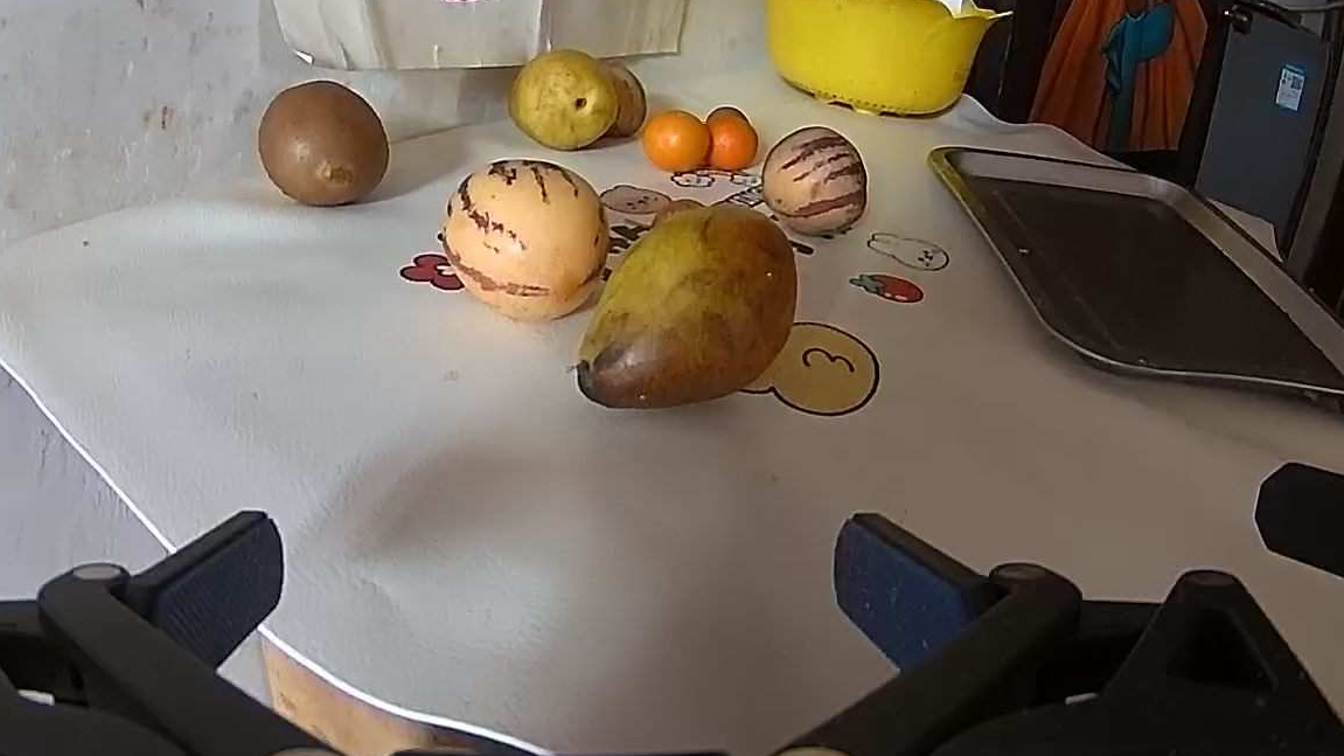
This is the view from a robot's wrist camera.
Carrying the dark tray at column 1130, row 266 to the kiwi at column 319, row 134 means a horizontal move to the left in the frame.
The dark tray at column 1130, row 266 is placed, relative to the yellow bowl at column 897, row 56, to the right in this shot.
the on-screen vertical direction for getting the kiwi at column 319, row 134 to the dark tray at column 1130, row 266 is down
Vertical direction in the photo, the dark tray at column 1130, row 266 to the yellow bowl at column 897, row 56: up.
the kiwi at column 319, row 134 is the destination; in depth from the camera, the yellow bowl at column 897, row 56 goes closer
